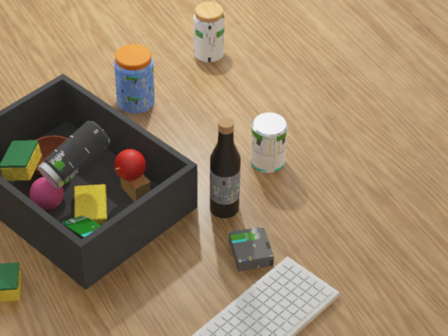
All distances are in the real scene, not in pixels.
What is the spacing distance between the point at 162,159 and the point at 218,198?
14.1 cm

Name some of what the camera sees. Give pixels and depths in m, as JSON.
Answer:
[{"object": "box", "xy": [250, 248], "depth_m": 2.084}, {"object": "card", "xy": [82, 225], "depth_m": 2.103}]

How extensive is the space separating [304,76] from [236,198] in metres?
0.468

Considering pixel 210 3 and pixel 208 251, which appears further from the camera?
pixel 210 3

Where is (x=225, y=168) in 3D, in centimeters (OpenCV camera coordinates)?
(0.2, 0.1, 208.3)

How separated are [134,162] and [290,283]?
393 mm

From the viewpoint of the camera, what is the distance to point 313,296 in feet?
6.628

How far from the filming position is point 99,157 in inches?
90.40

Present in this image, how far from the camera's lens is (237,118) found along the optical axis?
2397 millimetres

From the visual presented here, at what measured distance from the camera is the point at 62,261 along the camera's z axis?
2050mm

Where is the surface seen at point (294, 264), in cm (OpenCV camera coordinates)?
(13.4, 18.5, 207.4)

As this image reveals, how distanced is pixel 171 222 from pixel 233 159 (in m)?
0.190

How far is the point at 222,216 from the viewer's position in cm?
217.6

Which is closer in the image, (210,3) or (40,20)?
(210,3)

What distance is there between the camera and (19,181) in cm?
224.2

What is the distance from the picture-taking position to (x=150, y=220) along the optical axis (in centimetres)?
208.9

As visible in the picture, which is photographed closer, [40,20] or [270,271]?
[270,271]

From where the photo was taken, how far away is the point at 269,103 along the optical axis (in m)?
2.435
